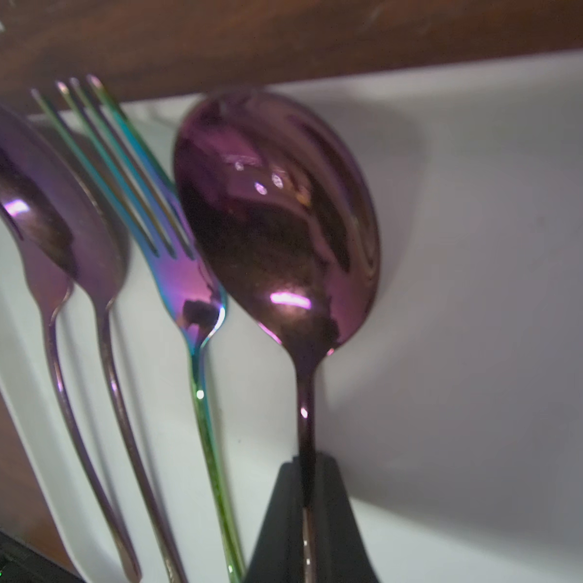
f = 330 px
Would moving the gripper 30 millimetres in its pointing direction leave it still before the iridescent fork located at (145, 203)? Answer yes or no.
no
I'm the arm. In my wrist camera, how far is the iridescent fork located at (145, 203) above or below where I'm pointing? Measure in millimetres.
Roughly 71 millimetres up.
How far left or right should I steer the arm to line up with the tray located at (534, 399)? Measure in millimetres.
Looks like 47 millimetres right.
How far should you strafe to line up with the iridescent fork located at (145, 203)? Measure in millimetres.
35 millimetres left, more or less.
